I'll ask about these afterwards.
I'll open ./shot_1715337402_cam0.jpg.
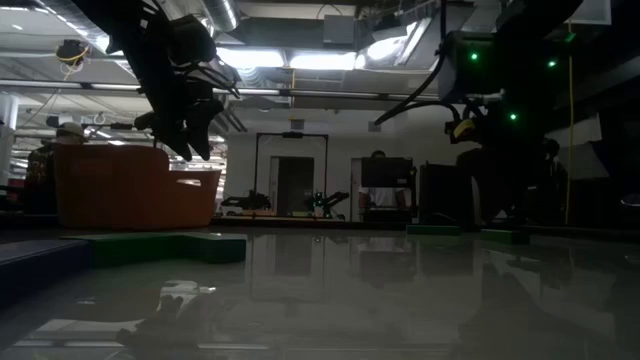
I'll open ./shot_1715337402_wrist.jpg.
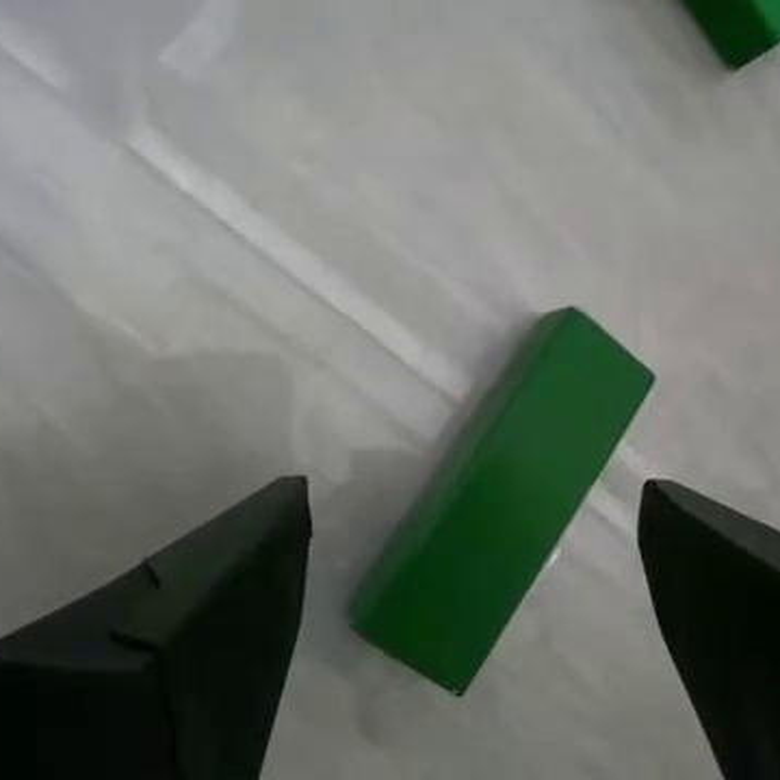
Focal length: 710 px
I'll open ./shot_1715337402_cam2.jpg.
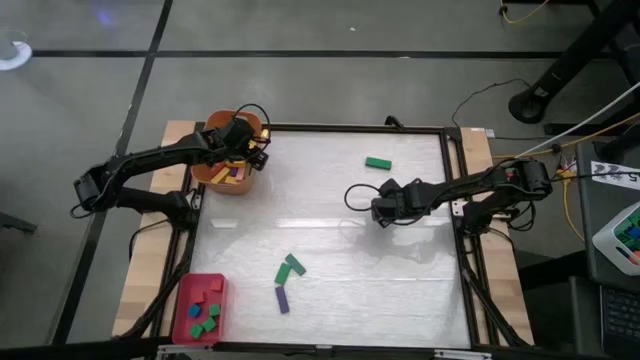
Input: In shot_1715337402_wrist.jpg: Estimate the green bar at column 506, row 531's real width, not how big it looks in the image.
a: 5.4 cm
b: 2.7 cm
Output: b: 2.7 cm
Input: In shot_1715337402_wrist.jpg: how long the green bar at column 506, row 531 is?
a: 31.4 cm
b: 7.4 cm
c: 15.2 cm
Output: b: 7.4 cm
